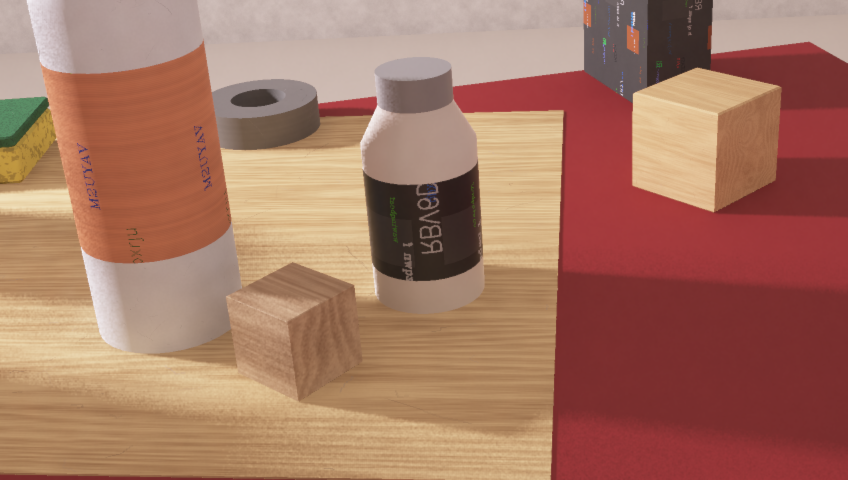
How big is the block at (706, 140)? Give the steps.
True size ≈ 6.8 cm
Edges: (633, 135), (777, 145)
Size in the image = sqrt((777 - 633)^2 + (145 - 135)^2) = 144 px
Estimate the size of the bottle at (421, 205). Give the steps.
True size ≈ 10.3 cm
Edges: (412, 57), (429, 313)
Size in the image = sqrt((429 - 412)^2 + (313 - 57)^2) = 257 px
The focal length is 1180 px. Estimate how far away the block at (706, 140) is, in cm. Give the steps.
Depth = focal length * true size / size in the image = 1180 * 6.8 / 144 = 55.7 cm
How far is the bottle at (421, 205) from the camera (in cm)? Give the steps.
Depth = focal length * true size / size in the image = 1180 * 10.3 / 257 = 47.3 cm
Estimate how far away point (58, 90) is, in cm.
42.4
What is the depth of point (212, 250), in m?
0.459
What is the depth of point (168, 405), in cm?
42.9
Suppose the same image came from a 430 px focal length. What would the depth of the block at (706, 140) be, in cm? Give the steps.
Depth = focal length * true size / size in the image = 430 * 6.8 / 144 = 20.3 cm
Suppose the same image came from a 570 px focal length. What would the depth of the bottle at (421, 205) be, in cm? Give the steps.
Depth = focal length * true size / size in the image = 570 * 10.3 / 257 = 22.8 cm
